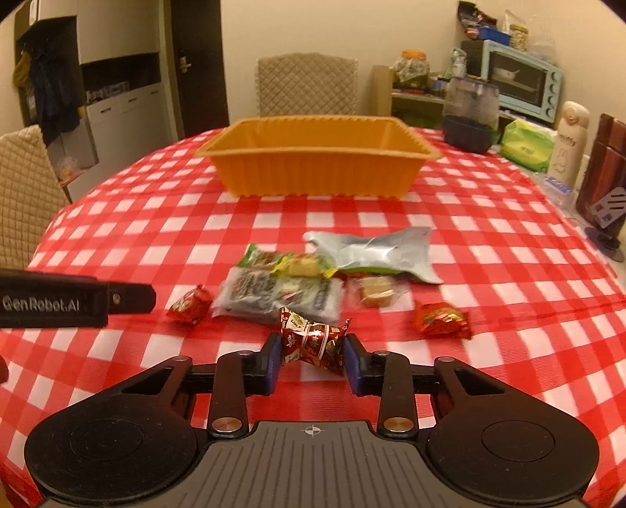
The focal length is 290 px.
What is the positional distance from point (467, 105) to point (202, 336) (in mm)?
617

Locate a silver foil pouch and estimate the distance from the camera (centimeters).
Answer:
[375,252], 22.6 centimeters

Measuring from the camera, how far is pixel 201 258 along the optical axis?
0.261 meters

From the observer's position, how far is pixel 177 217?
31.9cm

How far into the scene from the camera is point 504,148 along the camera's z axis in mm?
526

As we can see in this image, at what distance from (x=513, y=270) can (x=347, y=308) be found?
7.04 inches

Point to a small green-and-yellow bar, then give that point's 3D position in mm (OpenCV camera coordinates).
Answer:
[289,263], at (-16, -4, 207)

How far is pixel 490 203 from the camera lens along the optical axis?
1.114 feet

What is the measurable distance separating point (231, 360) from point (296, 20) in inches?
60.87

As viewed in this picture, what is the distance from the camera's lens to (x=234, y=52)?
1.135 metres

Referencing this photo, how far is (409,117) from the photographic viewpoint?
129.6cm

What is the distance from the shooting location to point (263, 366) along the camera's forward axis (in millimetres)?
93

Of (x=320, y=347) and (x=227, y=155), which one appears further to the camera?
(x=227, y=155)

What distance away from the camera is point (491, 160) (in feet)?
1.608

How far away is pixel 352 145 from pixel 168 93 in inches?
122.08

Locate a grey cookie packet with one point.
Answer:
[280, 294]

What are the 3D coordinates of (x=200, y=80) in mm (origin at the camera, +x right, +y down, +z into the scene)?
(-1213, -2059, 2521)

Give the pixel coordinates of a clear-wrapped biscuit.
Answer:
[375,294]

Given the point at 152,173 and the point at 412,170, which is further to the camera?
the point at 152,173

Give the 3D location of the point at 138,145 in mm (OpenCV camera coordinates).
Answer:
(-1649, -1178, 2236)

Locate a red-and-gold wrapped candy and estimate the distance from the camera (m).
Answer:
(315, 342), 0.138 m

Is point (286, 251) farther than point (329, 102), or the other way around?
point (329, 102)

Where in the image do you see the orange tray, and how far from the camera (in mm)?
(313, 172), 314 mm
